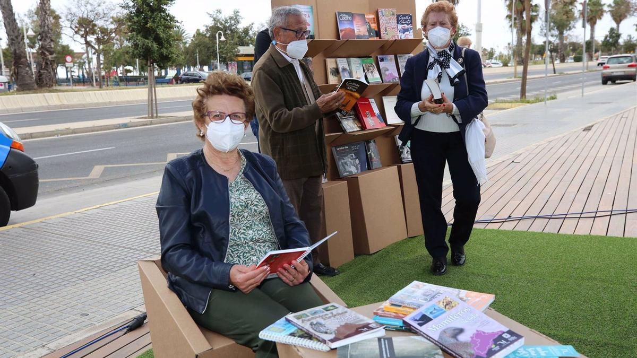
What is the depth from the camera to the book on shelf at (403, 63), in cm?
528.5
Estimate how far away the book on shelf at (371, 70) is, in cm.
499.2
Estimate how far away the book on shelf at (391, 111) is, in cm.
526.2
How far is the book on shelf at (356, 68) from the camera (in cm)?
484.0
